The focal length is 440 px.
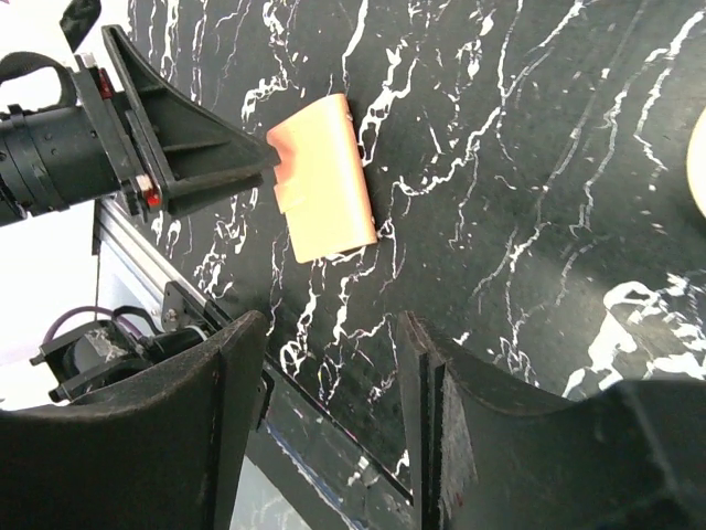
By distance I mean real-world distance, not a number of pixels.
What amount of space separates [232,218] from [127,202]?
144mm

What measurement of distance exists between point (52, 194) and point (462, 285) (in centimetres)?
25.2

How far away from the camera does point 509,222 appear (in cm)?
24.6

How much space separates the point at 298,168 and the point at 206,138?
69 millimetres

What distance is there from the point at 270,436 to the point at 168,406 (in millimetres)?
388

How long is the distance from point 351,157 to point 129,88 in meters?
0.137

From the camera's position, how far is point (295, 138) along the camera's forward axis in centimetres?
31.4

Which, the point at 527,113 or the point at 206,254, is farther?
the point at 206,254

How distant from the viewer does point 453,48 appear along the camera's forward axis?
0.821ft

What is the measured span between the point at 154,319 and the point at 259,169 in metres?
0.355

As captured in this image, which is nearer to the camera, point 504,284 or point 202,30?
point 504,284

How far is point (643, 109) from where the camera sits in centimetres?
19.7

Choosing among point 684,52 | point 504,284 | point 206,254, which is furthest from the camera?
point 206,254

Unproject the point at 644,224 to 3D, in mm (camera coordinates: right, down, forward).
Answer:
(138, -21, 204)

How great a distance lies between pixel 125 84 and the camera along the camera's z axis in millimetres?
240

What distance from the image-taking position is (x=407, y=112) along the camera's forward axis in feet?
0.906

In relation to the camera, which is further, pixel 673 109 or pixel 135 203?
pixel 135 203

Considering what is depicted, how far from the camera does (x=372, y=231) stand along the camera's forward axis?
0.969ft

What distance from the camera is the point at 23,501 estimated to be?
1.59 inches

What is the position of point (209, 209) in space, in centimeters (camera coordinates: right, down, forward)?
(-14.7, -6.1, 43.9)

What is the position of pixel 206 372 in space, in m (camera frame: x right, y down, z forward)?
(-0.030, 0.021, 0.088)

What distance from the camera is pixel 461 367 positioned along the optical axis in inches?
3.41

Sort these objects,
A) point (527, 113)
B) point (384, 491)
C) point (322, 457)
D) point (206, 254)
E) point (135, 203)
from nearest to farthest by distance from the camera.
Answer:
point (527, 113) → point (135, 203) → point (384, 491) → point (322, 457) → point (206, 254)
